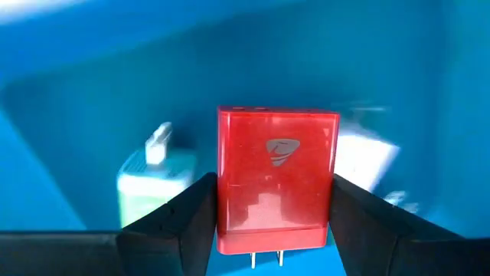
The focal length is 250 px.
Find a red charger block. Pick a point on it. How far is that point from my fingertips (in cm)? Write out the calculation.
Where the fingertips would meet: pixel (270, 184), depth ≈ 11.0 cm
Red charger block: pixel (276, 180), depth ≈ 9.0 cm
Ahead = object depth − fingertip depth = 9.0 − 11.0 = -2.0 cm
Right of the fingertips ≈ 0.0 cm
Down from the fingertips ≈ -0.5 cm
Straight-line distance = √(ahead² + right² + down²) = √((-2.0)² + 0.0² + (-0.5)²) = 2.1 cm
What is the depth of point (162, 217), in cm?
6.6
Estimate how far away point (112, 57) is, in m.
0.121
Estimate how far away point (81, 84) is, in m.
0.125
